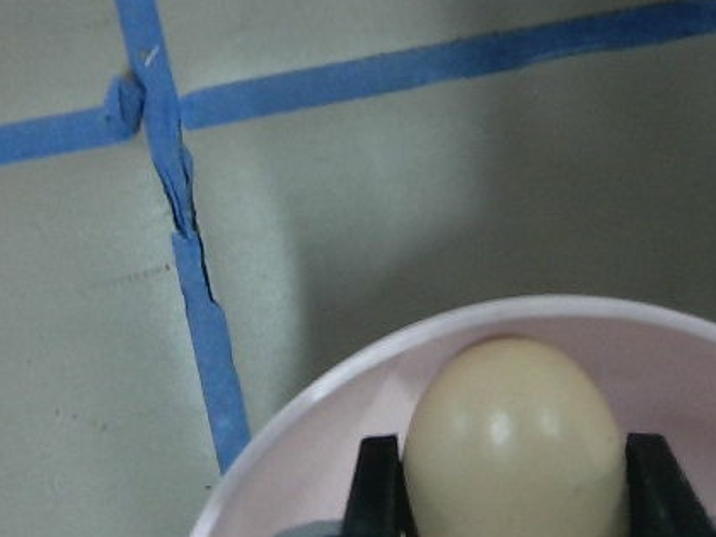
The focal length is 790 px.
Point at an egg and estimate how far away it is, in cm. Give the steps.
Pixel: (515, 462)
Opposite edges: (404, 472), (624, 472)
Span in pixels = 624 - 404 = 220 px
Actual span ~ 3.9 cm
Depth = focal length * actual span / span in pixels = 790 * 3.9 / 220 = 14.0 cm
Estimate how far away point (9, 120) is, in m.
0.202
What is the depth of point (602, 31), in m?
0.206
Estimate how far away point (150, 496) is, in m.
0.214
